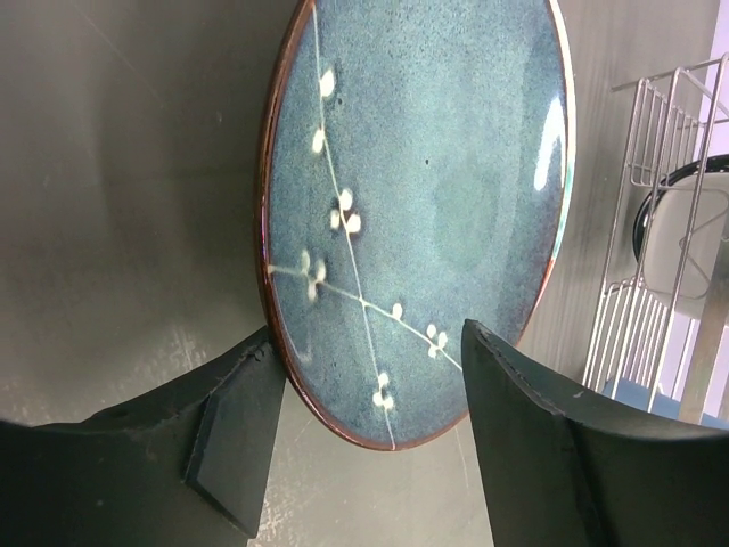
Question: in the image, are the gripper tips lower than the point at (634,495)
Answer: No.

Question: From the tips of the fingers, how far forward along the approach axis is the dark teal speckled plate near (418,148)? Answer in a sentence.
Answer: The axial distance from the jaws to the dark teal speckled plate is 8.3 cm.

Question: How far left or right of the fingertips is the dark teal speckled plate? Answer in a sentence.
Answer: The arm's lateral step to align the jaws with the dark teal speckled plate is 1.9 cm to the right.

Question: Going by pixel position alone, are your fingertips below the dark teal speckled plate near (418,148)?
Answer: Yes.

